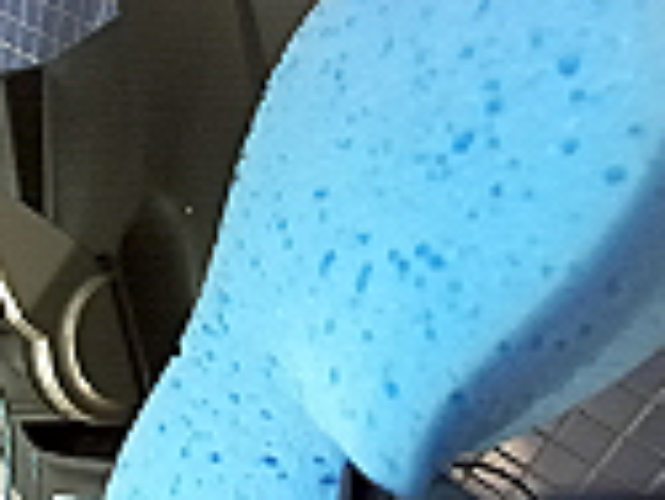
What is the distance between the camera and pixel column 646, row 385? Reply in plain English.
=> The camera is 512 mm from pixel column 646, row 385.
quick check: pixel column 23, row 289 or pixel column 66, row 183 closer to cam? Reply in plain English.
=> Pretty sure it's pixel column 23, row 289.
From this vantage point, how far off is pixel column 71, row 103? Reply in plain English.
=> Somewhere near 480 mm.
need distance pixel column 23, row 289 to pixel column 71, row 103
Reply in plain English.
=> Roughly 256 mm.
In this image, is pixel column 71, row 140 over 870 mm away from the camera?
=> no
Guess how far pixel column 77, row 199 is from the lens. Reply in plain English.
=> About 462 mm from the camera.
